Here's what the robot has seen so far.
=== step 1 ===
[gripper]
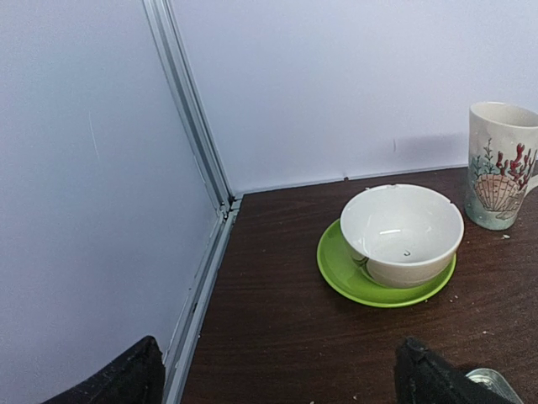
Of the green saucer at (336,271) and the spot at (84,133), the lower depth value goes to the spot at (84,133).
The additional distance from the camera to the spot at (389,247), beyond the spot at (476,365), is 115 mm.
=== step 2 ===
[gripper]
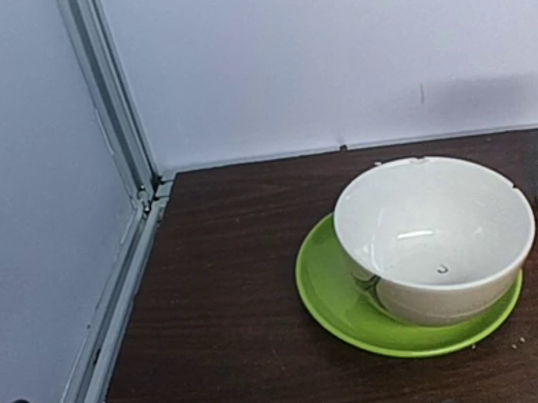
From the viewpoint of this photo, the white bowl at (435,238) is 302 mm away.
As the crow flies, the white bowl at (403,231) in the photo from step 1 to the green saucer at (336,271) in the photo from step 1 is 86 mm.
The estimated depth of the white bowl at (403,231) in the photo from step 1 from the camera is 287 mm.
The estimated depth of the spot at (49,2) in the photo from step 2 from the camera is 360 mm.
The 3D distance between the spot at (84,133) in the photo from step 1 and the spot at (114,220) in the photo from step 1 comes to 92 mm.
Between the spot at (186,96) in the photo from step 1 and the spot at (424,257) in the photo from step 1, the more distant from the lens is the spot at (186,96) in the photo from step 1.
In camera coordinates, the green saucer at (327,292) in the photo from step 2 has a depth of 296 mm.
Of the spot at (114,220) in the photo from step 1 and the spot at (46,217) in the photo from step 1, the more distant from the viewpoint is the spot at (114,220) in the photo from step 1.
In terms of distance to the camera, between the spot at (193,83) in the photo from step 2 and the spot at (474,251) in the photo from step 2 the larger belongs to the spot at (193,83) in the photo from step 2.
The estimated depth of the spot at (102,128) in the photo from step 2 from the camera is 450 mm.
